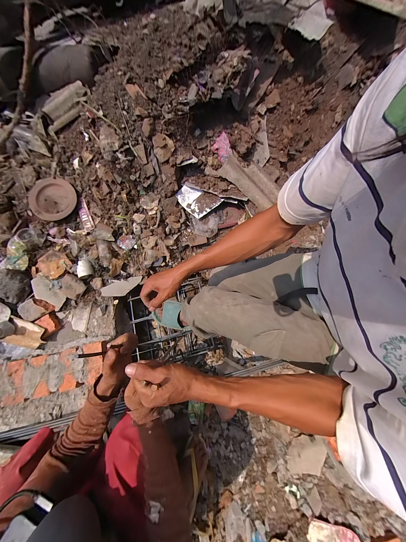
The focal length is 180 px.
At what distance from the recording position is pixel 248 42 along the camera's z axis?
59.6 centimetres

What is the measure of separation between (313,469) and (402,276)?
92.1 cm

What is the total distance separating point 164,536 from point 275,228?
0.608 metres

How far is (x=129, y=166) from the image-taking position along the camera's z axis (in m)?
0.693

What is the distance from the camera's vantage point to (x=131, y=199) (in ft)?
2.604

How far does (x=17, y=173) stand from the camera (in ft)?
2.797

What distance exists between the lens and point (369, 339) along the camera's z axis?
0.739 ft

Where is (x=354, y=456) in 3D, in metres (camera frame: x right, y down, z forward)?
(0.193, 0.236, 0.231)

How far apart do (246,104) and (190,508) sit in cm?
146.1

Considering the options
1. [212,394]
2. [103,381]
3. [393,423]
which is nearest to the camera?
[393,423]

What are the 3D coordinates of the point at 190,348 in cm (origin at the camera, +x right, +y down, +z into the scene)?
(-7.1, 44.2, 103.2)

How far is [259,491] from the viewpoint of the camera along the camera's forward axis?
2.286ft

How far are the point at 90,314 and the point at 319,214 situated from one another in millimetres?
948

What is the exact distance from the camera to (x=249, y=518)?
0.671 metres

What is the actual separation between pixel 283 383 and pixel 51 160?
1213 millimetres

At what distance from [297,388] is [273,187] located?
734 mm

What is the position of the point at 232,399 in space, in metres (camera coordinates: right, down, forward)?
(0.047, 0.205, 0.291)

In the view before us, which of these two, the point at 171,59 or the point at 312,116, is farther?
the point at 312,116

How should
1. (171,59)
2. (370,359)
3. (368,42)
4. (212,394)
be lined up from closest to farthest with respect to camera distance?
(370,359) < (212,394) < (171,59) < (368,42)

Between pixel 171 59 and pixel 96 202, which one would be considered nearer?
pixel 171 59

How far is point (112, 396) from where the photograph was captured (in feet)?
1.411

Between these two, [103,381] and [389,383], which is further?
[103,381]

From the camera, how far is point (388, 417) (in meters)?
0.200
